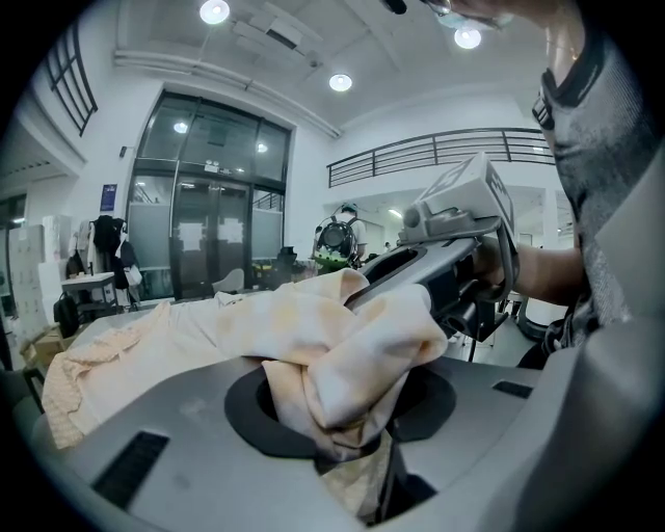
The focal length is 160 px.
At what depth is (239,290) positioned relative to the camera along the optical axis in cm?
142.0

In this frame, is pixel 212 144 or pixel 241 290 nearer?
pixel 241 290

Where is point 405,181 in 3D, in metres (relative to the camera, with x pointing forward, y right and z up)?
(3.033, 1.504, 1.851)

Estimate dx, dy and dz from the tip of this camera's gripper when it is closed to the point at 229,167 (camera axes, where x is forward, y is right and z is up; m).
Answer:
(2.653, -2.414, 2.247)

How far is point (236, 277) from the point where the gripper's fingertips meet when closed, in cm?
188.7

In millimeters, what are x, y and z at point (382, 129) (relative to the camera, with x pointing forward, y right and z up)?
(3194, 1179, 3511)

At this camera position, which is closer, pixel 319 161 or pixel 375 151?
pixel 375 151

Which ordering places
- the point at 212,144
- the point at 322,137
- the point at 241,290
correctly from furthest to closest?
the point at 322,137, the point at 212,144, the point at 241,290

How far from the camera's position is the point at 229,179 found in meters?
2.793

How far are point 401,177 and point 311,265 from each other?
2.989m

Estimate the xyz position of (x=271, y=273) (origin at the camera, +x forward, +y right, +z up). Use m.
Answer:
(2.929, -1.271, -0.157)

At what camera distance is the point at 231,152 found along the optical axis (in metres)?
2.708

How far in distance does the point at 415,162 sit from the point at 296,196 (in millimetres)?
2976

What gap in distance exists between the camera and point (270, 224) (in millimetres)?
3769

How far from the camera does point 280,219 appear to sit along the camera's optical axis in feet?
12.956

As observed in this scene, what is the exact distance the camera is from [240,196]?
306.5cm

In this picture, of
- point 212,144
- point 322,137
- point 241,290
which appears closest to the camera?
point 241,290

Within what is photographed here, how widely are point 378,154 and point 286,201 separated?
104.39 inches

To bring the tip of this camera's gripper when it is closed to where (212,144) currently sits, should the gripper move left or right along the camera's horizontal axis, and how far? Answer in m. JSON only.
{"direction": "left", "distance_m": 2.705}

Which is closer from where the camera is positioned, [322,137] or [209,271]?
[209,271]

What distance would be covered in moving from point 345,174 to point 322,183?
75.8 centimetres

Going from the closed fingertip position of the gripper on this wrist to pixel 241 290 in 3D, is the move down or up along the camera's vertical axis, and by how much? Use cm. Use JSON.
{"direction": "down", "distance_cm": 20.1}

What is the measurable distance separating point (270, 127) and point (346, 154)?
88.87 inches

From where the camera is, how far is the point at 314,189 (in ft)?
13.877

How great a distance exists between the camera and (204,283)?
8.891 ft

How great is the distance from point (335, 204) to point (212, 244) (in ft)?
10.936

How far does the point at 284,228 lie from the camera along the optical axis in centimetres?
398.1
